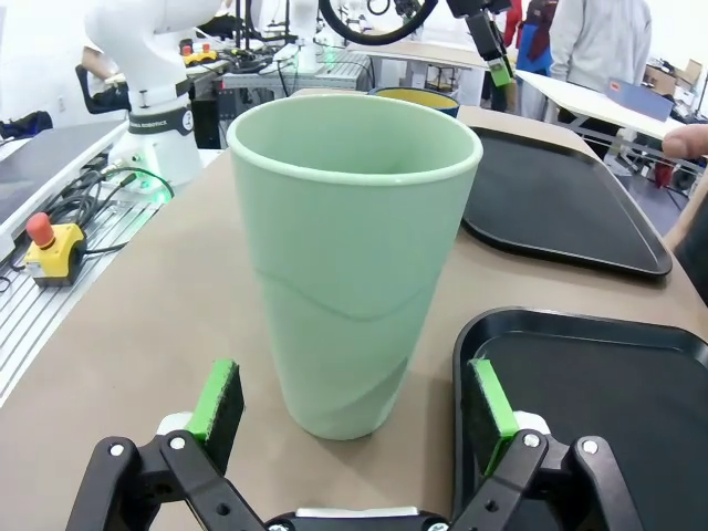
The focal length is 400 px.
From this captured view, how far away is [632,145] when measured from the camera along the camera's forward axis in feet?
4.18

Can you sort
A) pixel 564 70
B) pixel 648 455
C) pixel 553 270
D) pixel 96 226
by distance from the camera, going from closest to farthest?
pixel 648 455 < pixel 553 270 < pixel 96 226 < pixel 564 70

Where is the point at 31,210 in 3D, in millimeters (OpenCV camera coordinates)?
(-587, -117, 548)

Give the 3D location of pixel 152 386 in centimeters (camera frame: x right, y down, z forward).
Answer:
(-12.9, 7.1, 22.5)

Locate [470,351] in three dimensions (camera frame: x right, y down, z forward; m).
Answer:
(0.077, 0.051, 0.255)

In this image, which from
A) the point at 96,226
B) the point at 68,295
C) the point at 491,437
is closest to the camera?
the point at 491,437

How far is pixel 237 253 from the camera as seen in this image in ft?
1.09

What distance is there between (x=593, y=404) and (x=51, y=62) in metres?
3.27

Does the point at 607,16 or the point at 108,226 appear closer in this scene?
the point at 108,226

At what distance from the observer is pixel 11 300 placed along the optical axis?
442mm

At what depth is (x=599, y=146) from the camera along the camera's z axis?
63.44 inches

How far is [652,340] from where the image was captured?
266 millimetres

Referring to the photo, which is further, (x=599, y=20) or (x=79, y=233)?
(x=599, y=20)

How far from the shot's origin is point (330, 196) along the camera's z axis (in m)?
0.10

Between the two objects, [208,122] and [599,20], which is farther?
[208,122]

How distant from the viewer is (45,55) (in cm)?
185.6

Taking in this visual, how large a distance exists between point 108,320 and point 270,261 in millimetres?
213

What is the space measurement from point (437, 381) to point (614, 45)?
1882 mm

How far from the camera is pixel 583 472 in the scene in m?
0.08

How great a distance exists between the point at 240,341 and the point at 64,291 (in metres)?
0.40

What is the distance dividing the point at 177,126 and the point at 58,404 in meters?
0.57

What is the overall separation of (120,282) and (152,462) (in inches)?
10.32

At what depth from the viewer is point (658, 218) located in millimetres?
2197
